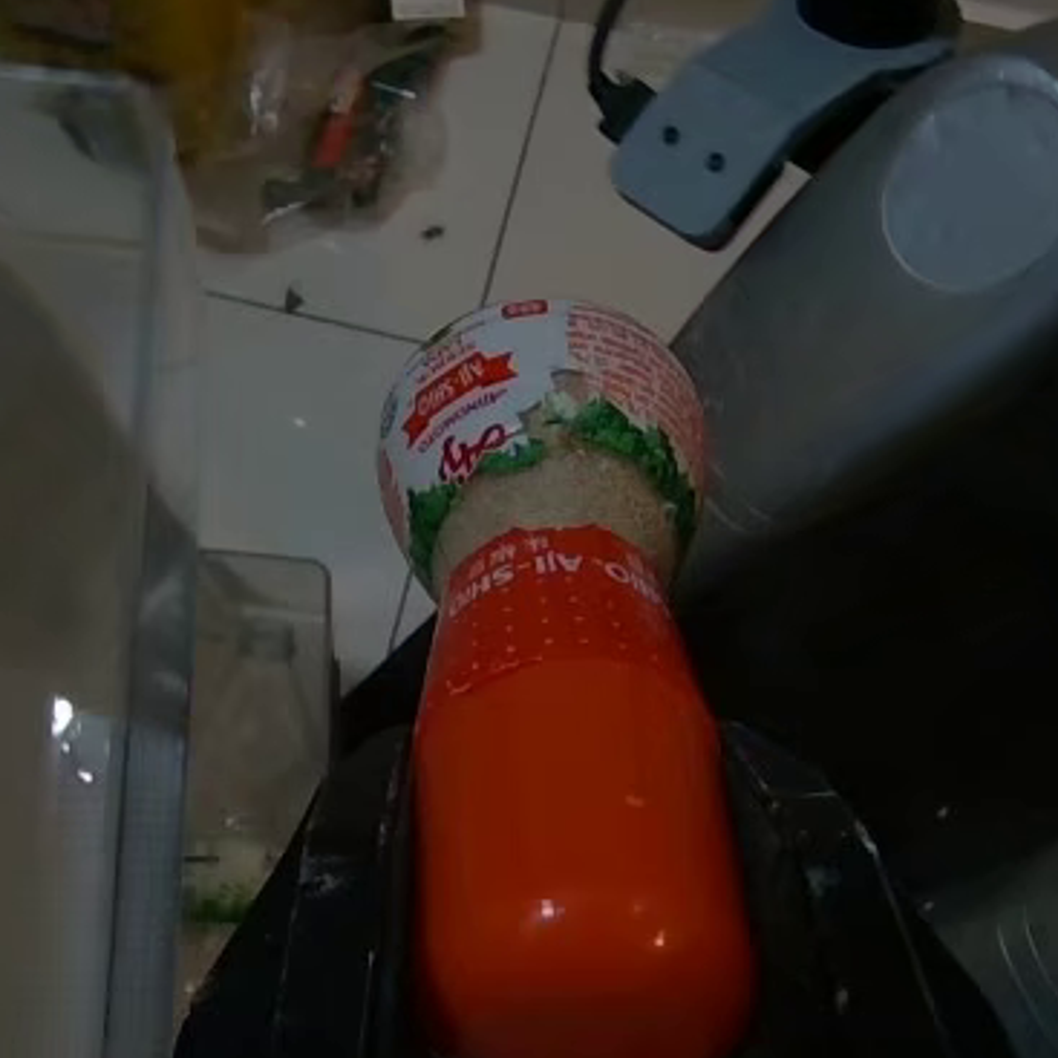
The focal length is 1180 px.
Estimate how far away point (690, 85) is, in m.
0.35
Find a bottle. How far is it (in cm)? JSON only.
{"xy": [583, 961], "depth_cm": 7.9}
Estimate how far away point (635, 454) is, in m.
0.12
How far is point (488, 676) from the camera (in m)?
0.10
